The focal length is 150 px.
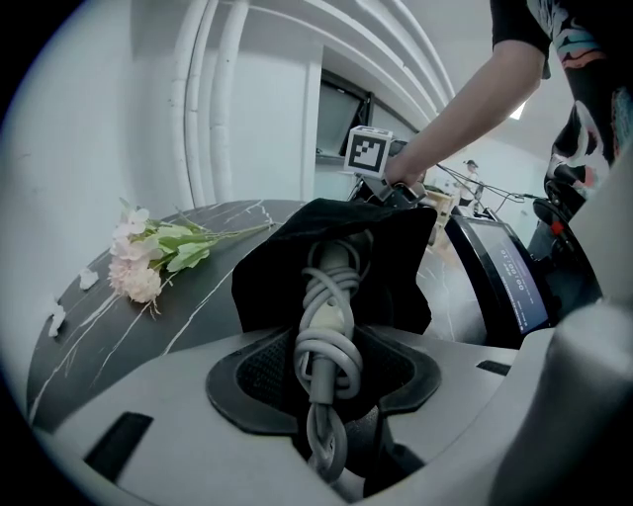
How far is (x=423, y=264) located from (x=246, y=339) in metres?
0.267

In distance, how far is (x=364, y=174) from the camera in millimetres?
218

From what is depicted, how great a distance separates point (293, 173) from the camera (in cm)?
94.9

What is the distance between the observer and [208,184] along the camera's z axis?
0.543 meters

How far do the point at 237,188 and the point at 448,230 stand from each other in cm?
91.0

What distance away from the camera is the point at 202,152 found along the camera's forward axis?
1.524 ft

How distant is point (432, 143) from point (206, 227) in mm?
463

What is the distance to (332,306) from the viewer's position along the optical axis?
0.091m

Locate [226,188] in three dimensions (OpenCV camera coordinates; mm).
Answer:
(-420, -291, 587)

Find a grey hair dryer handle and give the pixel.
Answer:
(326, 327)

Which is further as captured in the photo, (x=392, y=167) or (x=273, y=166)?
(x=273, y=166)

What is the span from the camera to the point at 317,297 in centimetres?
9.3

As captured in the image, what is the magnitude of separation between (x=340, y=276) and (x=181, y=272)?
21.9 centimetres

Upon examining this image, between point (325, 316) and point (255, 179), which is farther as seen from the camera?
point (255, 179)

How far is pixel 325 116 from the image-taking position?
1221 millimetres

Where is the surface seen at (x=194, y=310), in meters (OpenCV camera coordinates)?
(-0.130, 0.061, 0.123)

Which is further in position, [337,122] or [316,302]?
[337,122]

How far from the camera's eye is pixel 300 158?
0.924 m
